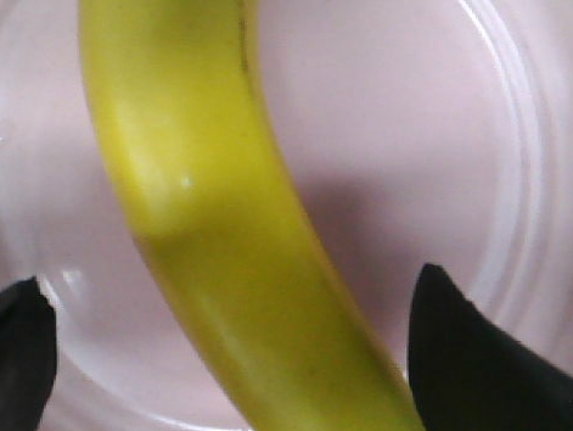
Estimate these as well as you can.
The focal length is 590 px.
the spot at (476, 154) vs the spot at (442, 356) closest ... The spot at (442, 356)
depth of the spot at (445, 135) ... 17.5 cm
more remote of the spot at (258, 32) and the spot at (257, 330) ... The spot at (258, 32)
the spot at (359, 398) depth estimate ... 12.8 cm
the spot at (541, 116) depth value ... 17.2 cm
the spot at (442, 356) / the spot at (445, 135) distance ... 8.6 cm
